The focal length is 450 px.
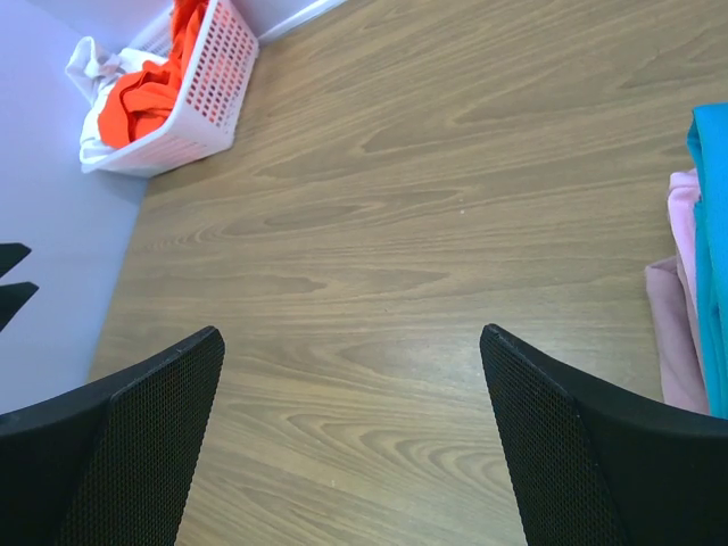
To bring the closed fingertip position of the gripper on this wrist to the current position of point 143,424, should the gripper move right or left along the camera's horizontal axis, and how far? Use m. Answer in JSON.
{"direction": "left", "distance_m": 0.043}

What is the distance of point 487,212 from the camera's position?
34.9cm

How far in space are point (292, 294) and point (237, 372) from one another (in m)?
0.11

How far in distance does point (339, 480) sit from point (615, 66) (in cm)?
37.8

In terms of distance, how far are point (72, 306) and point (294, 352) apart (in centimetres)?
56.3

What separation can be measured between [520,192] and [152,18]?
0.73m

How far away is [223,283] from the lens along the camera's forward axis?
56.0cm

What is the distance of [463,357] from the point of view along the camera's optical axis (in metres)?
0.33

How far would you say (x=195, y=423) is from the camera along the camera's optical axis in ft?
0.41

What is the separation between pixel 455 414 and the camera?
0.32 m

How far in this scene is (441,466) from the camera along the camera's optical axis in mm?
311

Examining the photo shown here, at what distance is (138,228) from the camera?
80.0cm

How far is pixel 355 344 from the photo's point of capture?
1.292 ft

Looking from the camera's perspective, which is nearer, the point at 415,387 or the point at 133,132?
the point at 415,387

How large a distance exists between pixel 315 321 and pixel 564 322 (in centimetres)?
23.1

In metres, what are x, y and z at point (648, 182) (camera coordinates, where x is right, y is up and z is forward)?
(0.178, 0.059, 0.280)

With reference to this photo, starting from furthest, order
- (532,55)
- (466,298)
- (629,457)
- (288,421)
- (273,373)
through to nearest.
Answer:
(273,373) → (288,421) → (532,55) → (466,298) → (629,457)

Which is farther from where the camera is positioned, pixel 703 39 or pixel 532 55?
pixel 532 55

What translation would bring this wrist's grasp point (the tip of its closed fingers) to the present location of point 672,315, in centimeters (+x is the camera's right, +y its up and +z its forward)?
(16.6, -0.1, 8.1)

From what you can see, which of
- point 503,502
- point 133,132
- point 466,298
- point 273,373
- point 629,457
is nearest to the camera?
point 629,457

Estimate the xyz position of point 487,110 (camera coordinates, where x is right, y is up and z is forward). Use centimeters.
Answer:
(10.2, 14.0, 37.8)

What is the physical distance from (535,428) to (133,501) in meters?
0.09

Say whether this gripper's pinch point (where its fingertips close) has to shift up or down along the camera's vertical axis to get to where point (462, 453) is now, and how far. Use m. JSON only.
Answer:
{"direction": "down", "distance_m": 0.102}

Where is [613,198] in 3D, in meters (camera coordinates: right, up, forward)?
(0.162, 0.050, 0.291)

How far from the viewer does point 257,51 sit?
678 millimetres

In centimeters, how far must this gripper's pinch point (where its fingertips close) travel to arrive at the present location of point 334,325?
27.0

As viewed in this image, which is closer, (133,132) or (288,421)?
(288,421)
